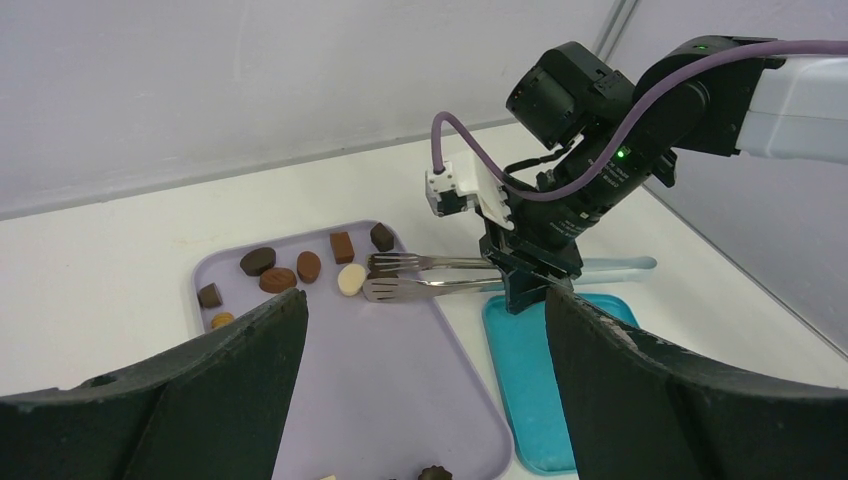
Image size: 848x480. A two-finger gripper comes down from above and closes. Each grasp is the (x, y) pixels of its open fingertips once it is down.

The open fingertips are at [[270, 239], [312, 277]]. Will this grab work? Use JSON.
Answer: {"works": false, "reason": "misses"}

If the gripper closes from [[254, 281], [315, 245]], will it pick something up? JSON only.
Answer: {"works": false, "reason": "blocked"}

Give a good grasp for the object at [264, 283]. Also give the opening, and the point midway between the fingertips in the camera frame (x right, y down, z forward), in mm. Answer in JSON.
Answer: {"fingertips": [[233, 292], [295, 251]], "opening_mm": 78, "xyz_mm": [-171, 31, 449]}

